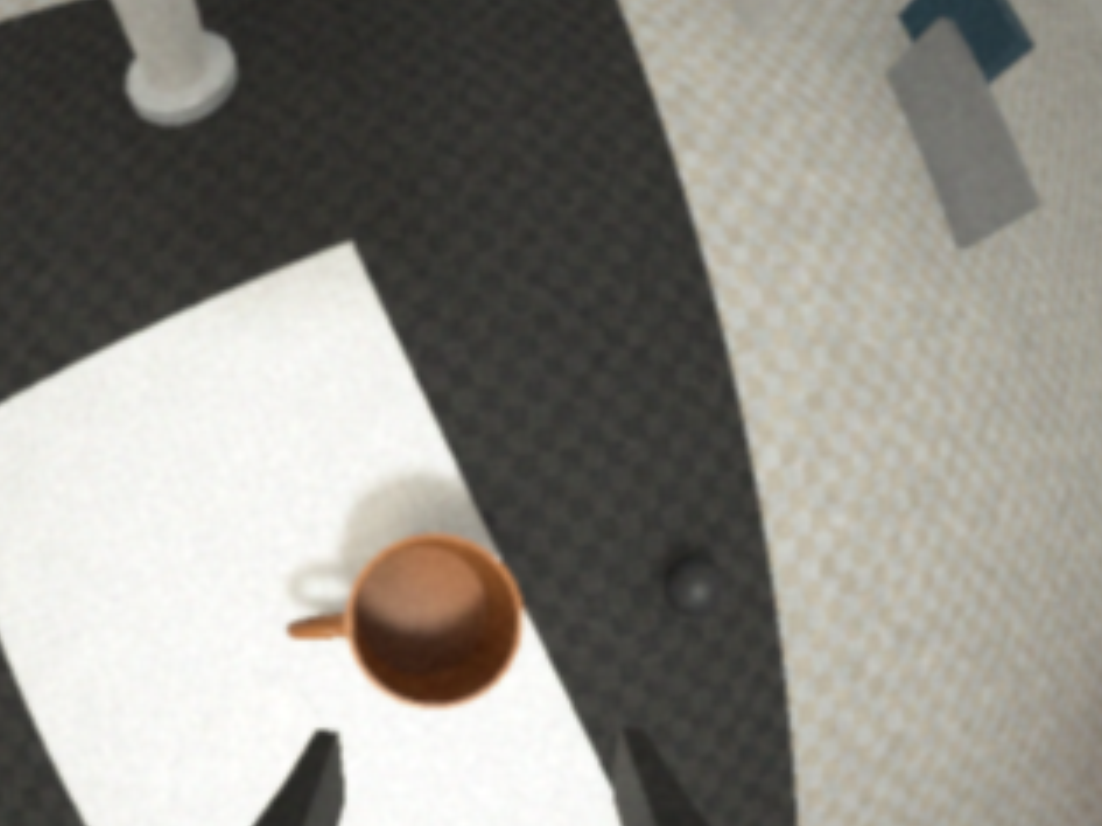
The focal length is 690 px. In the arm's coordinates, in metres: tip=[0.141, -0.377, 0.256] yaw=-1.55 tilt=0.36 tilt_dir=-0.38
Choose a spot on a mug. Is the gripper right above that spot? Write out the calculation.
Mug: at (428, 621)
Going straight down, the gripper lands at: (399, 612)
Offset right in the picture ≈ 0.019 m
Offset up in the picture ≈ -0.005 m
Picture right, in the arm's axes = (cos(yaw), sin(yaw)) = (cos(-1.55), sin(-1.55)) = (0.021, -1.000)
Picture up, in the arm's axes = (-sin(yaw), cos(yaw)) = (1.000, 0.021)
Move = offset right × picture right + offset up × picture up = 0.019 × (0.021, -1.000) + (-0.005) × (1.000, 0.021) = (-0.005, -0.019) m
Goal = tip + move = (0.141, -0.377) + (-0.005, -0.019) = (0.136, -0.396) m
Length of the move = √((-0.005)² + (-0.019)²) = 0.01965 m
Lined up (within 0.02 m)? 0.01965 < 0.02, so yes
